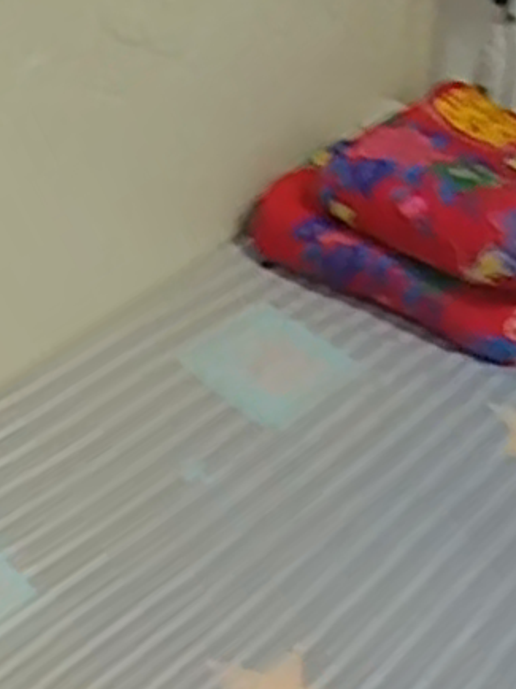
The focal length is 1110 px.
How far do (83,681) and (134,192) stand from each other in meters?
0.77

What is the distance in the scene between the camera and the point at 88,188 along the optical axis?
1.62 m

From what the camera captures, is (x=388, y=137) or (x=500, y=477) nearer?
(x=500, y=477)

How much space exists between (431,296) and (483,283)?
0.11 metres

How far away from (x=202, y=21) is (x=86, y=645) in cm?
91.5

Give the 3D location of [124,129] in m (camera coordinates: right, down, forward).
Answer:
(-0.193, -0.316, 1.649)

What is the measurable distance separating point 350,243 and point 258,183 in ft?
0.91

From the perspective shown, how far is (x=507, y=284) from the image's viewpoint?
166.0 cm

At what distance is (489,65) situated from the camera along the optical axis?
2.17 m

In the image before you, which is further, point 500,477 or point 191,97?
point 191,97

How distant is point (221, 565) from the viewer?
1.35 meters

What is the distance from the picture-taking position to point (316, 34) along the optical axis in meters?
1.93

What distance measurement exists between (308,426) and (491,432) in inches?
10.67

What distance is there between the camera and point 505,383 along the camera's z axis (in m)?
1.69

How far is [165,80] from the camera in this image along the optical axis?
167.7cm

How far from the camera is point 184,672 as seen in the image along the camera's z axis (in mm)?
1269

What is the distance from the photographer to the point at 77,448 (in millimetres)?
1578

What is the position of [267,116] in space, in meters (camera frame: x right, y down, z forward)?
(0.018, -0.400, 1.950)

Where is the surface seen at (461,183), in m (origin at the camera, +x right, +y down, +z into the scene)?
(0.325, -0.258, 1.750)

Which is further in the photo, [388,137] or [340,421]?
[388,137]

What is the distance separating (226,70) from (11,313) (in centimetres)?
53.5
